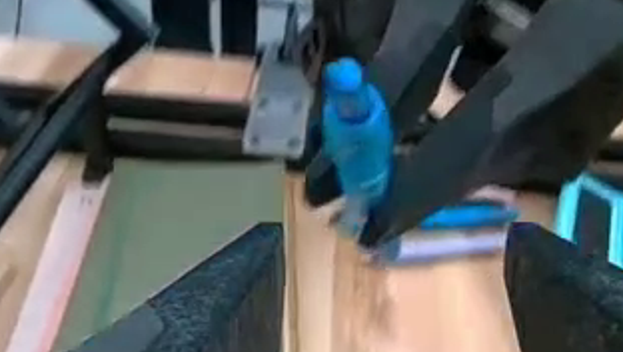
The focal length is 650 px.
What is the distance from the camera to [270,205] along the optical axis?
45.8 cm

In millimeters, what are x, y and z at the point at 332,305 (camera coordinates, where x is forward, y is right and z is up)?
(440, 15, -86)

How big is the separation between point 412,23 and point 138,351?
0.109 metres

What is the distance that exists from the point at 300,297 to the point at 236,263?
36.0 centimetres

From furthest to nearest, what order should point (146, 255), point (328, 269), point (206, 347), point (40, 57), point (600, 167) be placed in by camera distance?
1. point (40, 57)
2. point (600, 167)
3. point (328, 269)
4. point (146, 255)
5. point (206, 347)

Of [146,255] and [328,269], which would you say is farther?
[328,269]

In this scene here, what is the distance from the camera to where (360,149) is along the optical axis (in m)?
0.115

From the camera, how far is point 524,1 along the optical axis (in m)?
0.172

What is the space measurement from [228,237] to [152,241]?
0.161 ft

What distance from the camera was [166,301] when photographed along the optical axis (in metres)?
0.077

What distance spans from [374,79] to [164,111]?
1.482ft

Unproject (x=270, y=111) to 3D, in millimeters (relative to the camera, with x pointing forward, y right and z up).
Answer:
(570, -36, 58)

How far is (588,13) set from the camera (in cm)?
14.3

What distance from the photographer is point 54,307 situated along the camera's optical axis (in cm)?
40.7

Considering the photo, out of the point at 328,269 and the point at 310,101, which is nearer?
the point at 328,269

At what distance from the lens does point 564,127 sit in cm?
16.0

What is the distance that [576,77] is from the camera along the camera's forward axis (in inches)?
5.60

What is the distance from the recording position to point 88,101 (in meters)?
0.422

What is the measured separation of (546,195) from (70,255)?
0.375m

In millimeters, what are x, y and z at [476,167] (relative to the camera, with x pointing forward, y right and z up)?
(139, 36, 2)

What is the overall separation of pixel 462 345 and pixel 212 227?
18.1 centimetres

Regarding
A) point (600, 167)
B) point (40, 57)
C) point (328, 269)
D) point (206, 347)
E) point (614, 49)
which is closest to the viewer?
point (206, 347)

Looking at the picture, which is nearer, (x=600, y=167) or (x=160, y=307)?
(x=160, y=307)
